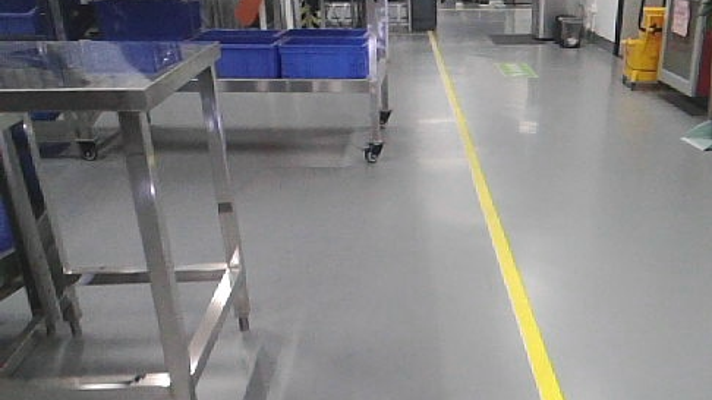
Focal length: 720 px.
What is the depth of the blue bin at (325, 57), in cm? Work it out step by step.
Real size ≈ 40.9 cm
Edges: (280, 56), (366, 58)
Apparent size = √((366 - 280)² + (58 - 56)²) = 86 px
Depth = focal length × real size / apparent size = 720 × 40.9 / 86 = 342.4 cm
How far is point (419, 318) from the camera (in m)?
2.11
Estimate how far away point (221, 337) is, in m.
2.00
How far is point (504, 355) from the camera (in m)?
1.94
